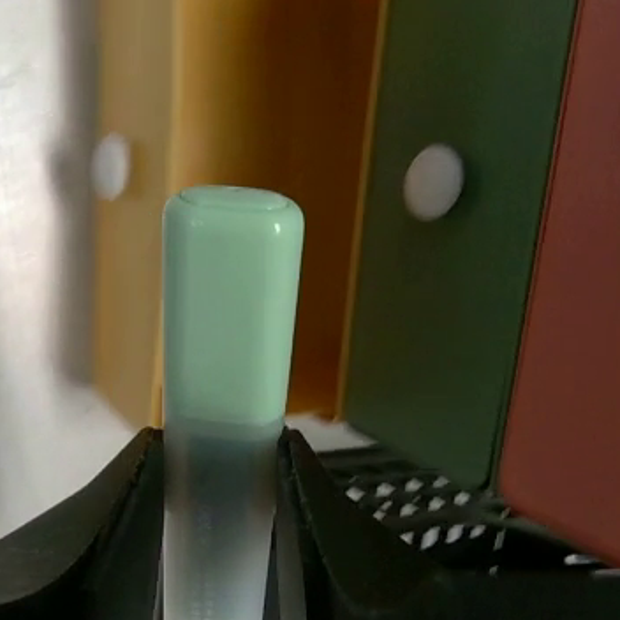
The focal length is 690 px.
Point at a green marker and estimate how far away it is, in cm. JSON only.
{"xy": [233, 240], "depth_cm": 11.2}
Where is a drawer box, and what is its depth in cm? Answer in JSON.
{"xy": [479, 4], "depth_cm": 19.8}
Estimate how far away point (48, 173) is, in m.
0.261
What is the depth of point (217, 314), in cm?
11.6
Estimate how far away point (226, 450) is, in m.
0.127
